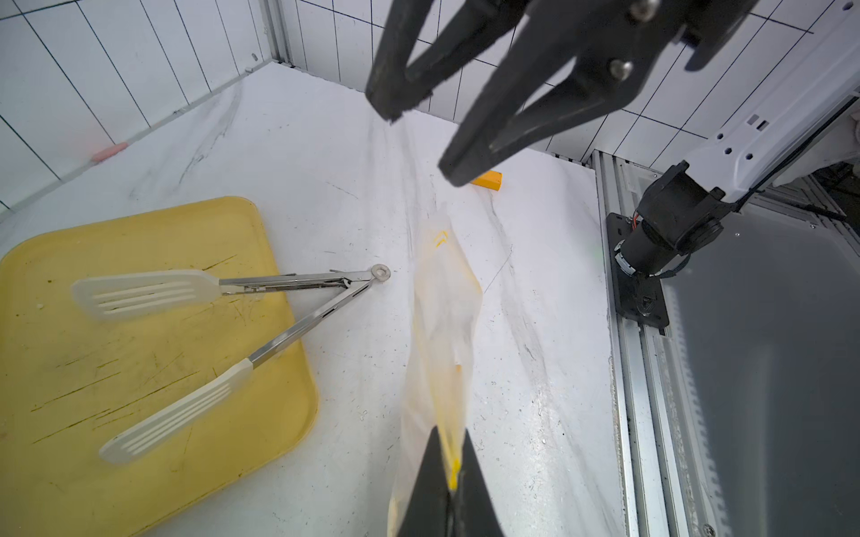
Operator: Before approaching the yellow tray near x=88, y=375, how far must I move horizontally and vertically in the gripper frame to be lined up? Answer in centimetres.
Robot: 30 centimetres left, 10 centimetres down.
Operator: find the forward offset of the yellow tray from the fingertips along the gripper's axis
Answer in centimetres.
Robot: 13 centimetres.
